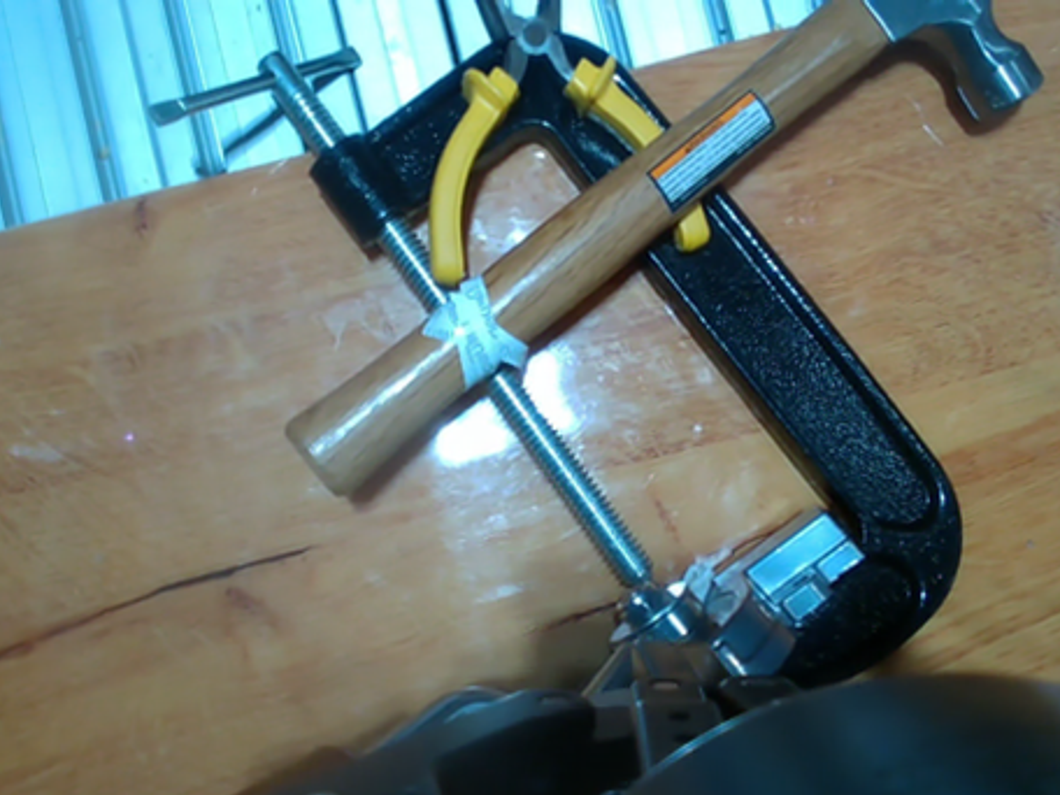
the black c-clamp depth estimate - 43 cm
